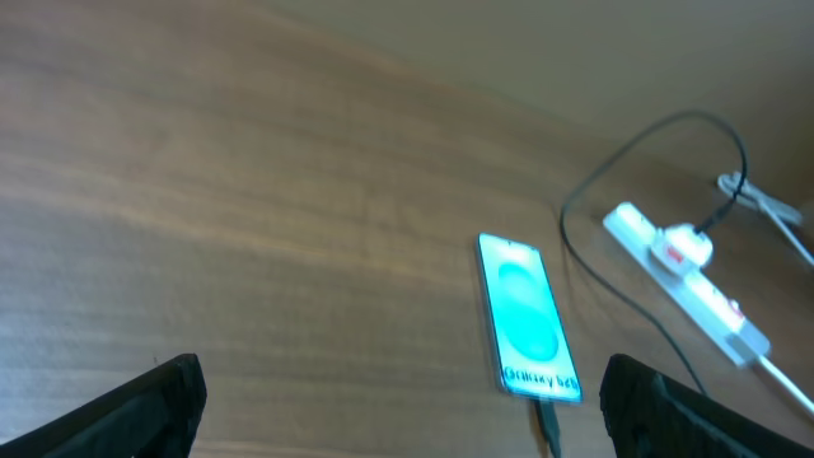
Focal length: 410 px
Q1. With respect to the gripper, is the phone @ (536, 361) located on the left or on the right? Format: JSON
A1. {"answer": "right"}

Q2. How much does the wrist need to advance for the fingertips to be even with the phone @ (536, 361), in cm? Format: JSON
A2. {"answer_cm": 16.3}

